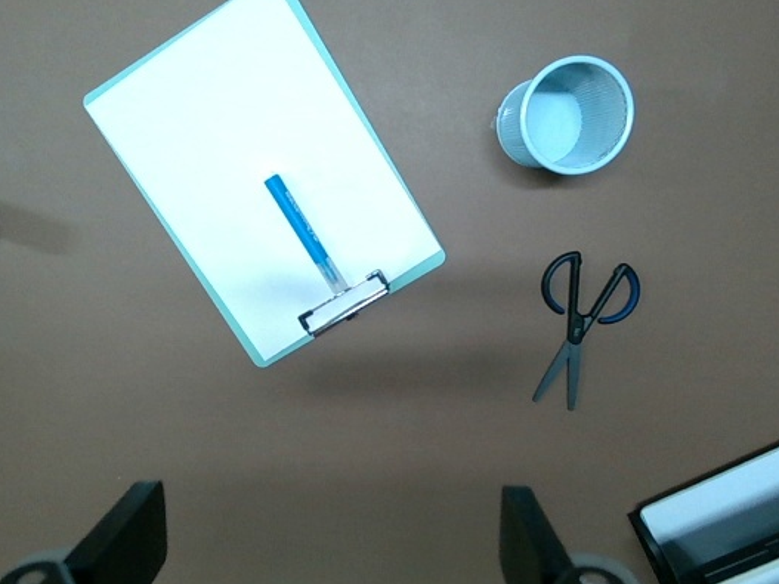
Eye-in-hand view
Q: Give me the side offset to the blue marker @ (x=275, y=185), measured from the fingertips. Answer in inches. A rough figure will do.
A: left 3 inches
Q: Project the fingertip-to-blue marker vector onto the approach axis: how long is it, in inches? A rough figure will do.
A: about 15 inches
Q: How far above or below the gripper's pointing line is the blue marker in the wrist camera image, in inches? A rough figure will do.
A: up 5 inches
